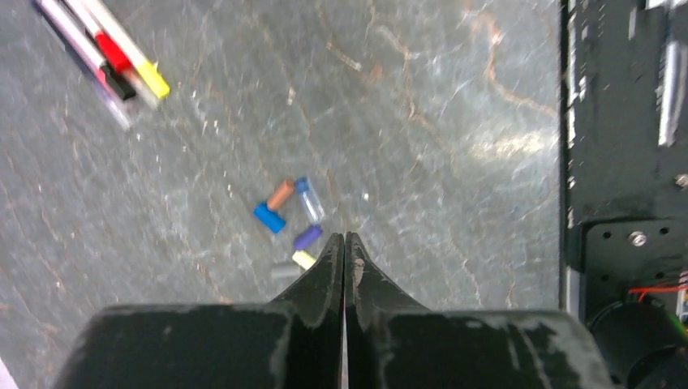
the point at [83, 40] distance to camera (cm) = 30.0
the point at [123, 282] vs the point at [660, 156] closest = point at [660, 156]
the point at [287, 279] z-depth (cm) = 35.9
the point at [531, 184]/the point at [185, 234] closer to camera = point at [531, 184]
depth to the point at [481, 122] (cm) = 28.0
